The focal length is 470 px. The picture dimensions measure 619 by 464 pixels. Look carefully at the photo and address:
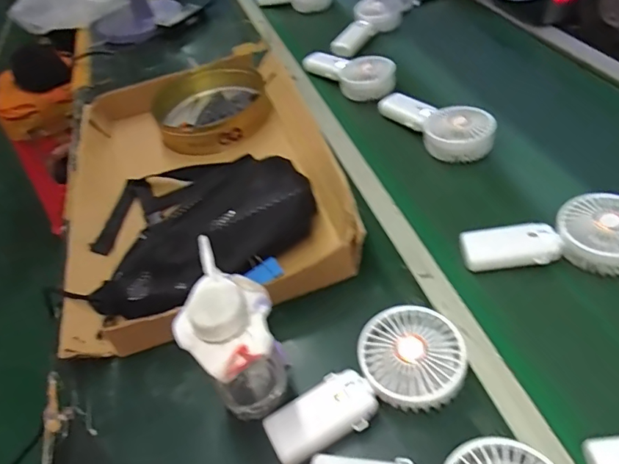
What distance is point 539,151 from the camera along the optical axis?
2.976 ft

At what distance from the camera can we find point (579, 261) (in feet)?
1.68

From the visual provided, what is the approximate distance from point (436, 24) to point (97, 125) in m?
0.67

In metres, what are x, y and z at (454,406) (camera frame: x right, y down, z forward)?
(0.126, 0.153, 0.422)

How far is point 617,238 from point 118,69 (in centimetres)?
91.5

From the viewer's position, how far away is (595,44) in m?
0.82

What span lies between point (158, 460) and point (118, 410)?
6.4 centimetres

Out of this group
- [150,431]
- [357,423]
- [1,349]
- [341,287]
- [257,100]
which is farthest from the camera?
[1,349]

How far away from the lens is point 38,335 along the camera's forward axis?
153.0 cm

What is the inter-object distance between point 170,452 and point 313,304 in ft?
0.66

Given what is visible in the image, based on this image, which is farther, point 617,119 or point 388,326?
point 617,119

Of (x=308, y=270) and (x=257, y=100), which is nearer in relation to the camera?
(x=308, y=270)

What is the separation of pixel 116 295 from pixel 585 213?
0.51m

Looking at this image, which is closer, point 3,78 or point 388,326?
point 388,326

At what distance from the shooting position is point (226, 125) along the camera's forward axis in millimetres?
692

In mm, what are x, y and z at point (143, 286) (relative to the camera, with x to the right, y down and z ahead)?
(-181, 60, 504)

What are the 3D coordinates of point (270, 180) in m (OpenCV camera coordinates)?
(-0.048, -0.062, 0.577)

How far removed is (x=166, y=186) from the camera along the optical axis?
0.66m

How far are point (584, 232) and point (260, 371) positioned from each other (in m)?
0.36

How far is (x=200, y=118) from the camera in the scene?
2.507 ft

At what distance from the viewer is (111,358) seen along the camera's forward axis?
491 mm

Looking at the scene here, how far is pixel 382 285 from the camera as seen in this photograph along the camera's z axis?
515 mm

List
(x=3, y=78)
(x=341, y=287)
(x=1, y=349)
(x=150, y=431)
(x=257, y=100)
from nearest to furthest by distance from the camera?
(x=150, y=431) → (x=341, y=287) → (x=257, y=100) → (x=3, y=78) → (x=1, y=349)
